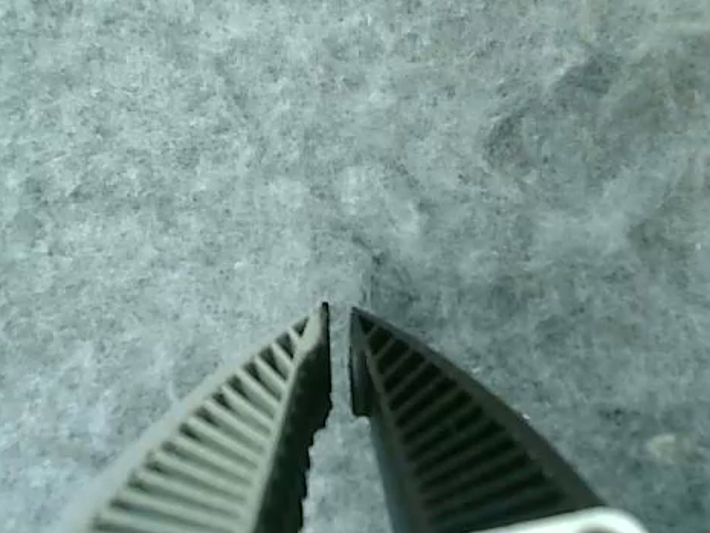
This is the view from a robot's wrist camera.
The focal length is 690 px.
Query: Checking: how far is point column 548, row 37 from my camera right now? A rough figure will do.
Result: I'd say 15 centimeters.
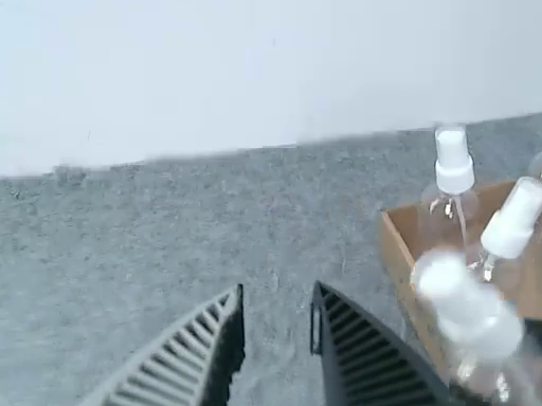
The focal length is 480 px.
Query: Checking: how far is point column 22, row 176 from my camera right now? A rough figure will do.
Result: I'd say 56 centimeters.
